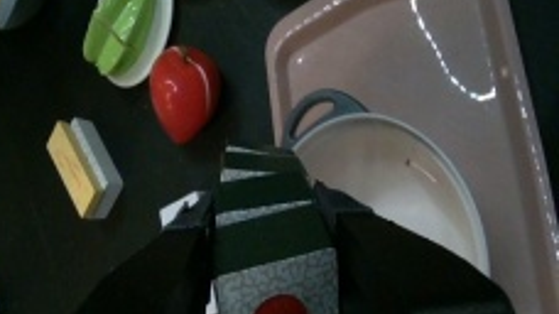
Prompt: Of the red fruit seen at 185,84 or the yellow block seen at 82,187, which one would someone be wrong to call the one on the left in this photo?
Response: the red fruit

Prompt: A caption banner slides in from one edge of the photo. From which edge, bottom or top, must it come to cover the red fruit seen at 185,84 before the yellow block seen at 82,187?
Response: top

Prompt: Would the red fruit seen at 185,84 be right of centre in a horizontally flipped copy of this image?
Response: yes

